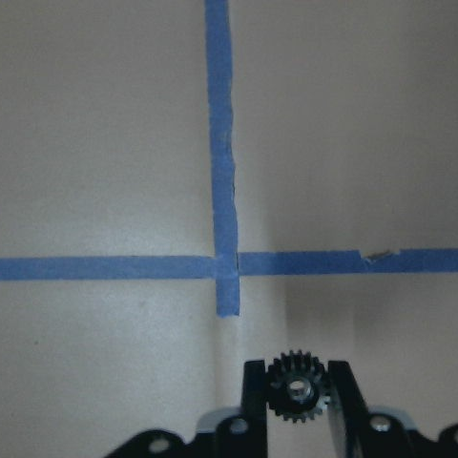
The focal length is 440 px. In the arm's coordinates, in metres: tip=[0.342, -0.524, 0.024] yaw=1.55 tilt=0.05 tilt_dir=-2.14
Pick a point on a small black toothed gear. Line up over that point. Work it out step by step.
Small black toothed gear: at (298, 381)
Spot straight below the gripper: (296, 388)
Offset right in the picture ≈ 0.001 m
Offset up in the picture ≈ 0.008 m
Picture right, in the arm's axes = (cos(yaw), sin(yaw)) = (cos(1.55), sin(1.55)) = (0.021, 1.000)
Picture up, in the arm's axes = (-sin(yaw), cos(yaw)) = (-1.000, 0.021)
Move = offset right × picture right + offset up × picture up = 0.001 × (0.021, 1.000) + 0.008 × (-1.000, 0.021) = (-0.008, 0.001) m
Goal = tip + move = (0.342, -0.524) + (-0.008, 0.001) = (0.334, -0.523) m
Distance to move = √((-0.008)² + 0.001²) = 0.008 m
Lined up before moving (within 0.02 m)? 0.008 < 0.02, so yes
